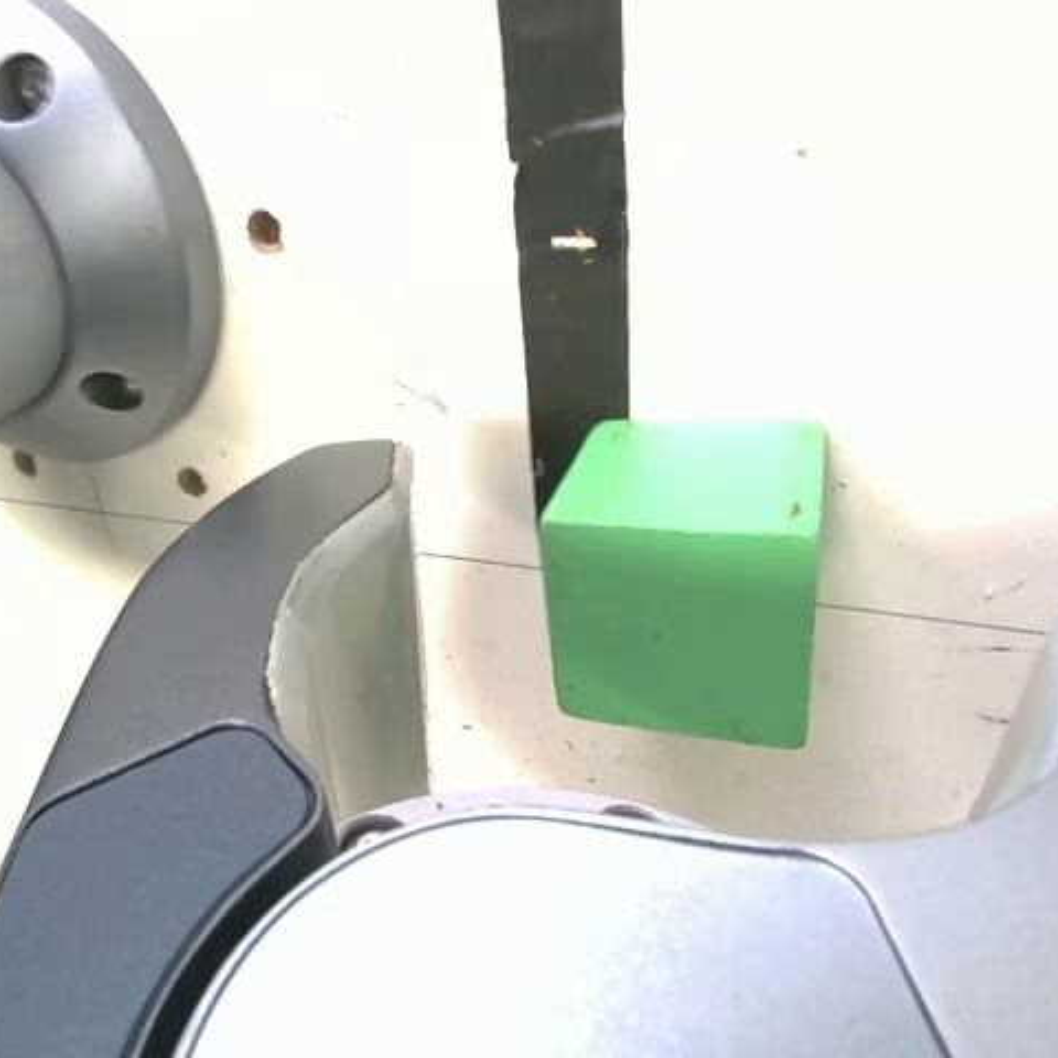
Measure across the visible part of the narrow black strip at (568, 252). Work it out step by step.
True size ≈ 1.9 cm
Endpoints: (519, 256), (627, 249)
Size in the image = √((627 − 519)² + (256 − 249)²) = 108 px
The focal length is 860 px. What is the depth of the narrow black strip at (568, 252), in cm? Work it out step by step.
Distance = focal length × true size / size in the image = 860 × 1.9 / 108 = 15.1 cm
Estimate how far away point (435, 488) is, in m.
0.187
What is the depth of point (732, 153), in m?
0.132
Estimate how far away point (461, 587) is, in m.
0.198
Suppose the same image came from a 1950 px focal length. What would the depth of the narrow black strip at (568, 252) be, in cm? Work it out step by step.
Distance = focal length × true size / size in the image = 1950 × 1.9 / 108 = 34.3 cm
